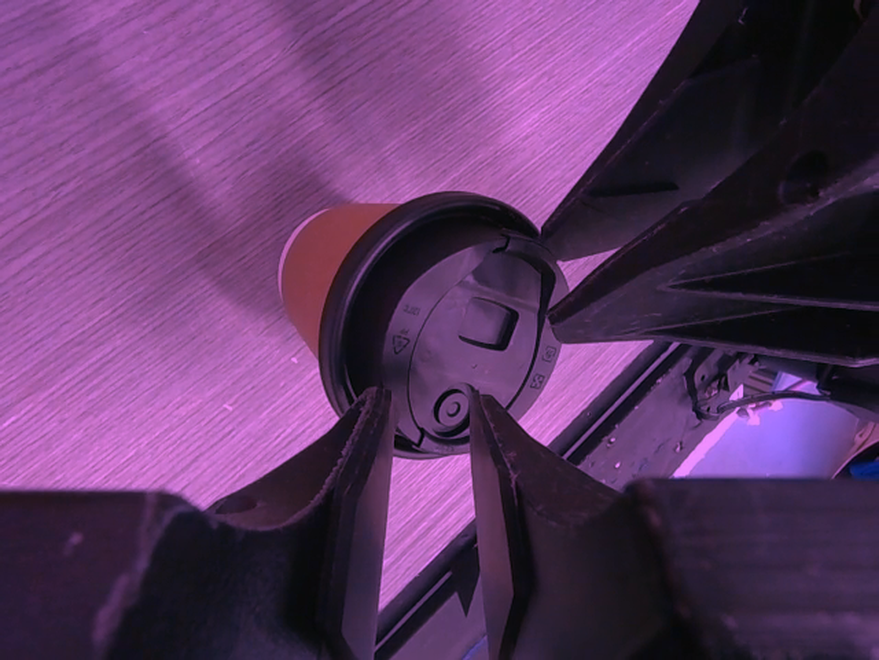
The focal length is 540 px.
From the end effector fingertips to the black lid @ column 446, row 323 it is 2.2cm.
